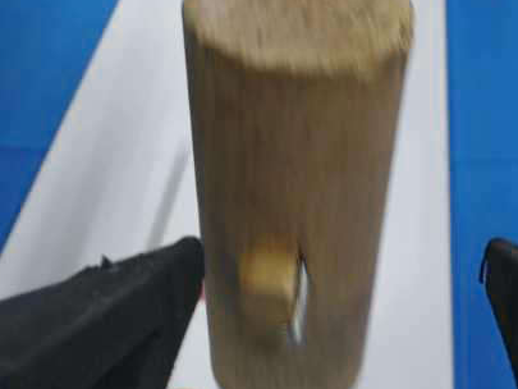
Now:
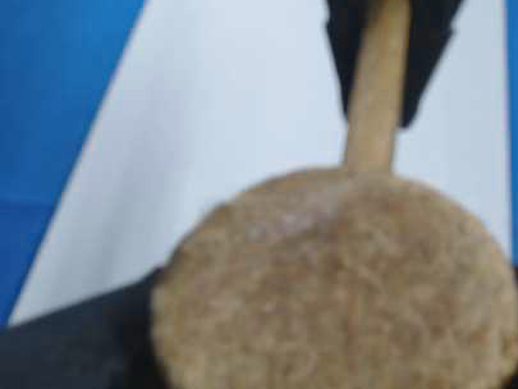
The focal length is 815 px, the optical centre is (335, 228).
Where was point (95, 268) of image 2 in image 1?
[83, 195]
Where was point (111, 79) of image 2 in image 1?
[96, 47]
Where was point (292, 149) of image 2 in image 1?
hidden
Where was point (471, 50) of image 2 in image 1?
[415, 21]
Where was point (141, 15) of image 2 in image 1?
out of view
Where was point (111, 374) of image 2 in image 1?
on the gripper
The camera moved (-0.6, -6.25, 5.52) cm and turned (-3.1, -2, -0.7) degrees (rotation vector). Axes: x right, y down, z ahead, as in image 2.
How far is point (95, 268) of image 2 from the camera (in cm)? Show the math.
Match in image 1: (83, 195)
Lens distortion: small
With the camera's turn undone = (83, 195) rotated by (3.1, 2, 0.7) degrees = (114, 148)
Parallax in y = 148 − 268 = -120 px
Pixels from centre = 148 − 228 = -80 px
Depth = (focal length × move down − pixels from centre × move ahead) ÷ parallax = (815 × (-6.25) − (-80) × 5.52) ÷ (-120) = (-5093.75 − (-441.6)) ÷ (-120) = -4652.15 ÷ (-120) = 38.8 cm
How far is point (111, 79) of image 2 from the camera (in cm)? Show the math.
Match in image 1: (96, 47)
Lens distortion: small
With the camera's turn undone = (96, 47) rotated by (3.1, 2, 0.7) degrees = (126, -1)
Parallax in y = -1 − 79 = -80 px
Pixels from centre = -1 − 228 = -229 px
Depth = (focal length × move down − pixels from centre × move ahead) ÷ parallax = (815 × (-6.25) − (-229) × 5.52) ÷ (-80) = (-5093.75 − (-1264.08)) ÷ (-80) = -3829.67 ÷ (-80) = 47.9 cm
